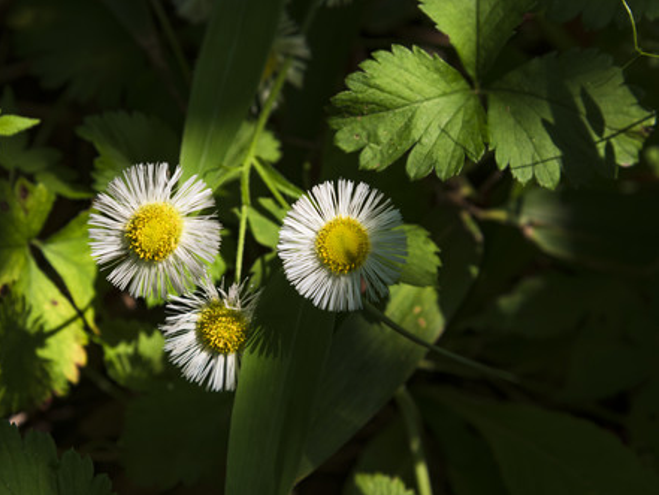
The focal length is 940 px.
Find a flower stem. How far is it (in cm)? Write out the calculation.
Location: (253, 162)
Edge pixels: (235, 278), (284, 62)
Apparent size = sqrt((284 - 235)**2 + (278 - 62)**2) = 221 px
True size ~ 3.4 cm
Depth = focal length * true size / apparent size = 940 * 3.4 / 221 = 14.5 cm
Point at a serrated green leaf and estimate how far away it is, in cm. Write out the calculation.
Location: (565, 118)
Edge pixels: (489, 121), (653, 115)
Apparent size = sqrt((653 - 489)**2 + (121 - 115)**2) = 164 px
True size ~ 2.5 cm
Depth = focal length * true size / apparent size = 940 * 2.5 / 164 = 14.3 cm
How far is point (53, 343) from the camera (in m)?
0.159
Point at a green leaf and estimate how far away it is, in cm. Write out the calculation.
Location: (368, 370)
Edge pixels: (298, 474), (428, 287)
Apparent size = sqrt((428 - 298)**2 + (474 - 287)**2) = 228 px
True size ~ 3.8 cm
Depth = focal length * true size / apparent size = 940 * 3.8 / 228 = 15.7 cm
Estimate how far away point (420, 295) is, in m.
0.165
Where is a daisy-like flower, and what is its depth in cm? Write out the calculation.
Location: (154, 231)
Edge pixels: (129, 168), (178, 292)
Apparent size = sqrt((178 - 129)**2 + (292 - 168)**2) = 133 px
True size ~ 2.0 cm
Depth = focal length * true size / apparent size = 940 * 2.0 / 133 = 14.1 cm
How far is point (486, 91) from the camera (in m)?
0.149
